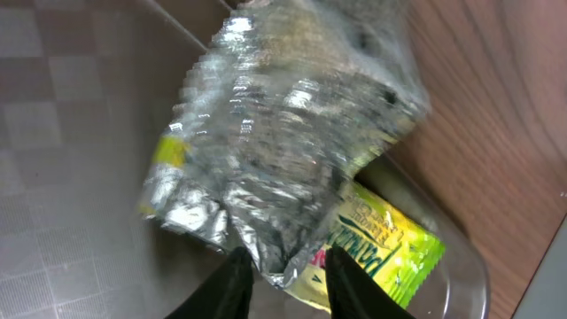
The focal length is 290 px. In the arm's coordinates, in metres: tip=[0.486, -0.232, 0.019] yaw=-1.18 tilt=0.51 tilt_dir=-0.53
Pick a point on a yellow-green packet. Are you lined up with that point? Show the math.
Yellow-green packet: at (392, 247)
Spot straight below the gripper: (282, 261)
Error right in the image ≈ 0.054 m
Error up in the image ≈ -0.007 m (measured in the arm's xy plane; from this camera angle, the point appears above the landing spot)
Image right, in the arm's axes = (cos(yaw), sin(yaw)) = (cos(-1.18), sin(-1.18)) = (0.381, -0.925)
Image up, in the arm's axes = (-sin(yaw), cos(yaw)) = (0.925, 0.381)
Move = error right × image right + error up × image up = 0.054 × (0.381, -0.925) + (-0.007) × (0.925, 0.381) = (0.014, -0.053) m
Target = tip + move = (0.486, -0.232) + (0.014, -0.053) = (0.500, -0.285) m
Distance to move = √(0.014² + (-0.053)²) = 0.055 m
Lined up (within 0.02 m)? 0.055 ≥ 0.02, so no
